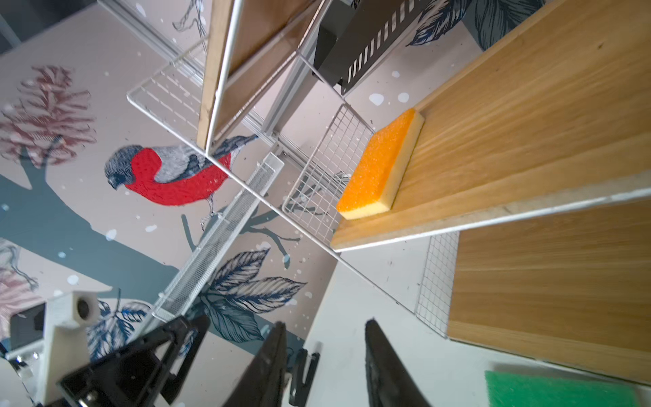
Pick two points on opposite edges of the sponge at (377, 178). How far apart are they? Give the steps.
True size ≈ 12.5 cm
Edges: (358, 218), (412, 109)
Size in pixels = √((412 - 358)² + (218 - 109)²) = 122 px
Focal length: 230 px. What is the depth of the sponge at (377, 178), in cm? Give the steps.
Depth = focal length × true size / size in pixels = 230 × 12.5 / 122 = 23.6 cm
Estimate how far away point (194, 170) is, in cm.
65.8
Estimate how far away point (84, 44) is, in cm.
59.7
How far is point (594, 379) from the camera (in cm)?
22.0
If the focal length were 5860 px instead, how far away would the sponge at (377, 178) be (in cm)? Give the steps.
Depth = focal length × true size / size in pixels = 5860 × 12.5 / 122 = 600.4 cm
